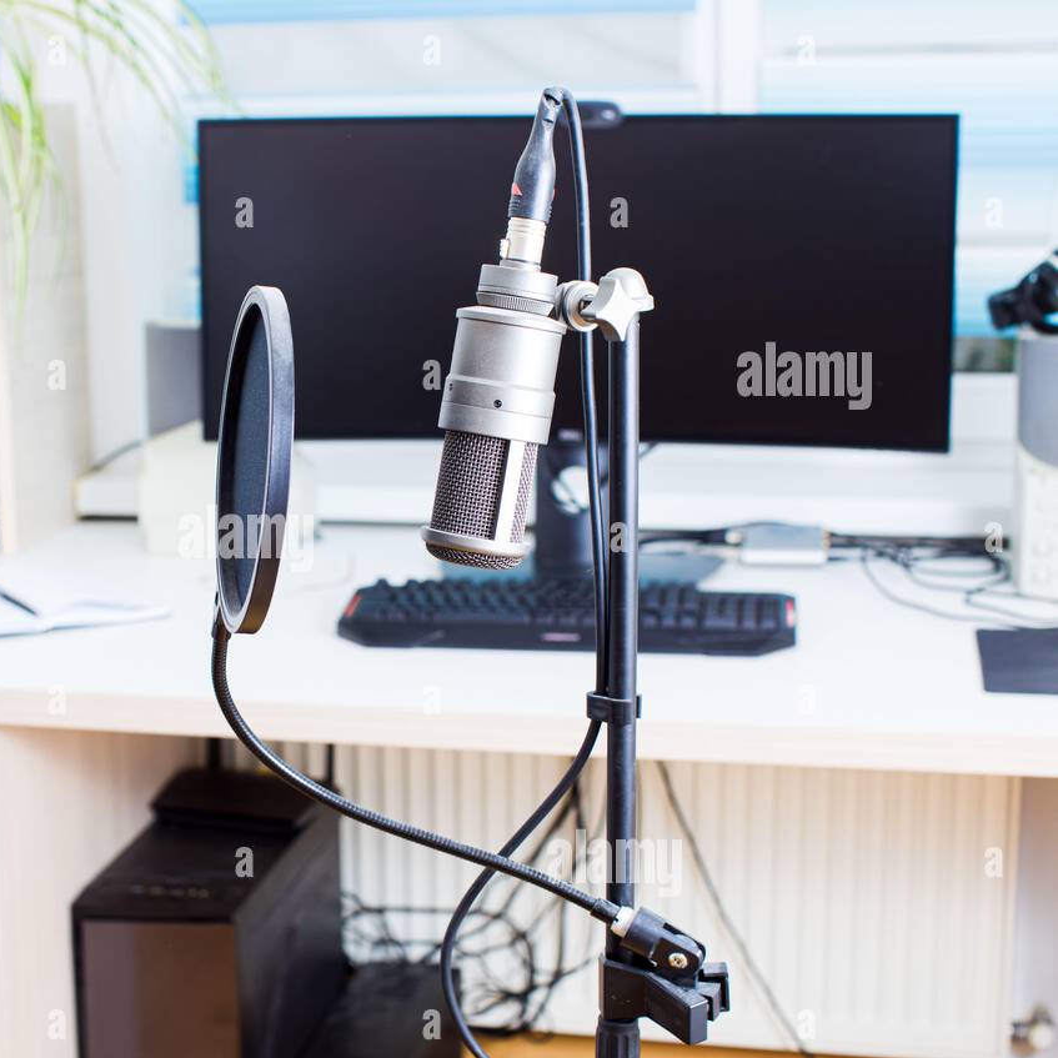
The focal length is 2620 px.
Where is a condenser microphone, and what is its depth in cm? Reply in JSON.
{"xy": [504, 379], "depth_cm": 132.2}
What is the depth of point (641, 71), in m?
2.880
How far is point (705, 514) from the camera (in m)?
2.783
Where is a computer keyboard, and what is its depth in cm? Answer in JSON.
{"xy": [561, 616], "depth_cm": 225.3}
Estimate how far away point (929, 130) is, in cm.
235.9
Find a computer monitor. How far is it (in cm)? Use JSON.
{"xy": [667, 200], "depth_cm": 242.2}
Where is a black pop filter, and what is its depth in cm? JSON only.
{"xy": [252, 459], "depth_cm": 126.2}
